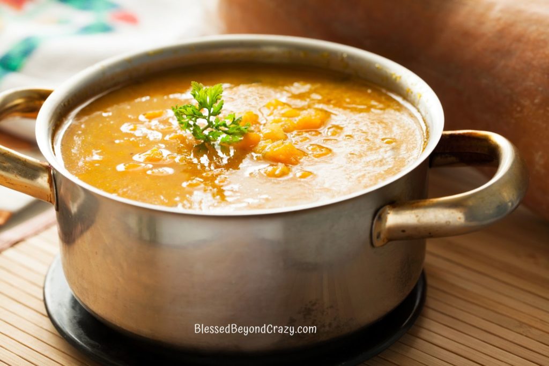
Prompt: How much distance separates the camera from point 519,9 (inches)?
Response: 21.4 inches, roughly.

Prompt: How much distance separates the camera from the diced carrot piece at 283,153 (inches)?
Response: 18.2 inches, roughly.

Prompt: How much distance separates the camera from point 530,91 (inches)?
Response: 20.9 inches, roughly.

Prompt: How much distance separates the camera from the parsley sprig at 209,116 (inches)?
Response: 18.8 inches, roughly.

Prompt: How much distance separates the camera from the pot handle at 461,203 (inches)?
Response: 16.1 inches, roughly.

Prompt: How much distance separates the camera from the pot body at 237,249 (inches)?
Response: 15.7 inches, roughly.

